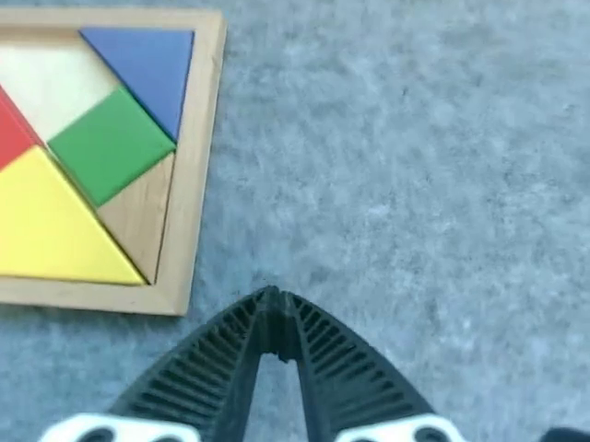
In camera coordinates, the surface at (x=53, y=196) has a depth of 0.147 m.
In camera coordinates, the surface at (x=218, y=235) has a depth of 0.151 m.
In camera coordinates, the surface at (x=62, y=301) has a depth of 0.139 m.
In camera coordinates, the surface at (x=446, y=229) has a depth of 0.148 m.
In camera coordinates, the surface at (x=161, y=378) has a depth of 0.087 m.
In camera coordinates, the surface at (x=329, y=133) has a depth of 0.158 m.
